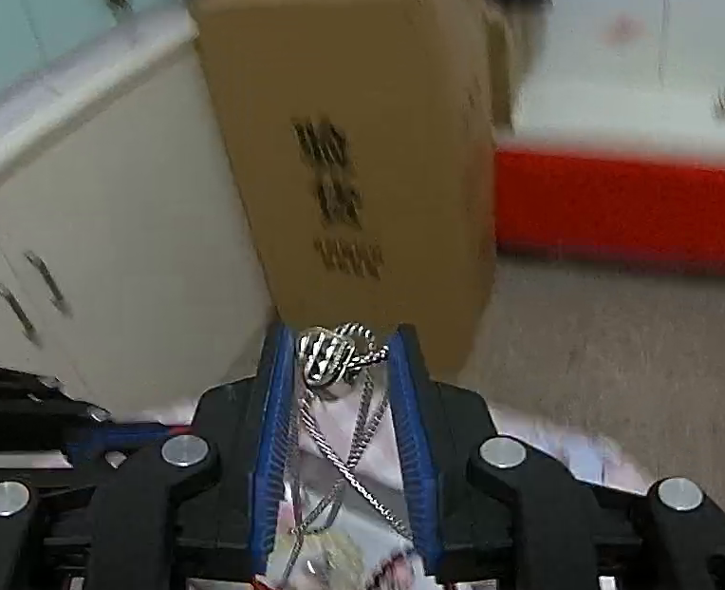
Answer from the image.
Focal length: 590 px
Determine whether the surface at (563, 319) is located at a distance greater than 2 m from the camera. No
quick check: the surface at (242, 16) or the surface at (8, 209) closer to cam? The surface at (8, 209)
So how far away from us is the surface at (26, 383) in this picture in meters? 0.19 m
